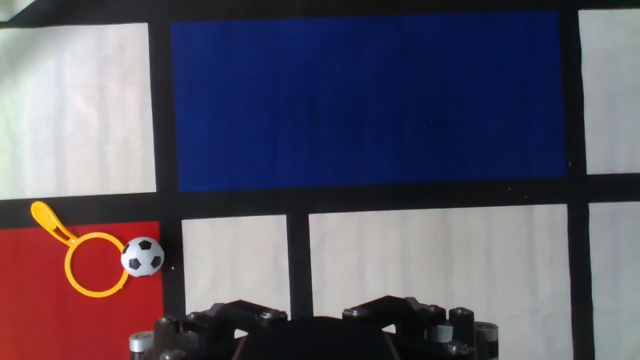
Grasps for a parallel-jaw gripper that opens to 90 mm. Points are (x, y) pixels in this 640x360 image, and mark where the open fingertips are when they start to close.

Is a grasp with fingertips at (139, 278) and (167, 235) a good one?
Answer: Yes

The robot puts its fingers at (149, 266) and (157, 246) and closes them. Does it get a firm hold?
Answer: No

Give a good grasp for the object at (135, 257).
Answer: [[136, 225], [162, 282]]

